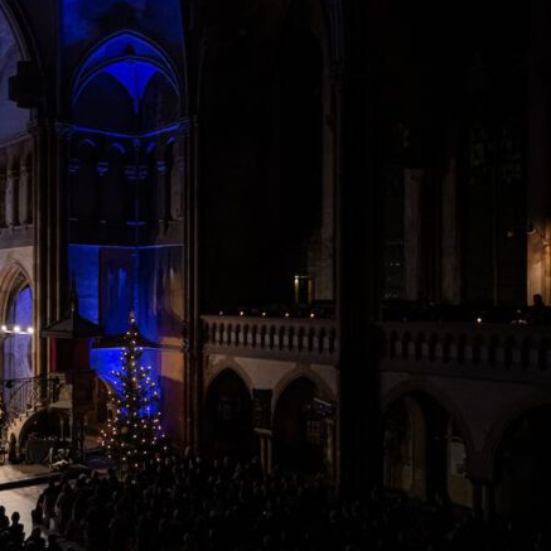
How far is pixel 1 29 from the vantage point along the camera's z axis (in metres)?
29.8

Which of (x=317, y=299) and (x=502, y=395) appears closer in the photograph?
(x=502, y=395)

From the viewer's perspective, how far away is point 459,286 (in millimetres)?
24379

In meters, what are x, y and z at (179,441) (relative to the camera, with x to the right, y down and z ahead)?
(-3.00, 5.22, 26.59)

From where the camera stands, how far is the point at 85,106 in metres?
29.7

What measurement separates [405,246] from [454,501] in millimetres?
7487

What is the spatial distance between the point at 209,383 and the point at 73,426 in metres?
4.23

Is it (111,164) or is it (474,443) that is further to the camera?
(111,164)

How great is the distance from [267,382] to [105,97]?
41.4 ft

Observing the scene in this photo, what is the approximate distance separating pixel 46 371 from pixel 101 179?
6.95 meters

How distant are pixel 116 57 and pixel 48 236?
6.40 meters

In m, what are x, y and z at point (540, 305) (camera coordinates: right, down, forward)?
(5.32, 0.62, 17.45)

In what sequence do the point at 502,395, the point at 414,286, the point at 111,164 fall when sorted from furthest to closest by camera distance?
1. the point at 111,164
2. the point at 414,286
3. the point at 502,395

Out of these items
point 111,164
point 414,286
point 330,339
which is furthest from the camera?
point 111,164

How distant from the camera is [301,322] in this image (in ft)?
73.3

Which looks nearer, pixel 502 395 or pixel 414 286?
pixel 502 395

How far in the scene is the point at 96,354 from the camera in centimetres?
2887

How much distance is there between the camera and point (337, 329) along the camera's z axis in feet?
68.6

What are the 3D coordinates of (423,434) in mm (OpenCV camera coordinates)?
(4045, 4360, 23483)

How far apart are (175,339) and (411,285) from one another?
25.1 ft

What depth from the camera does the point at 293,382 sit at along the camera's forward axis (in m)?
22.9

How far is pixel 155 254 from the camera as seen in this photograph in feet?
95.5

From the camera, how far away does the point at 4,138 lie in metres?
30.7
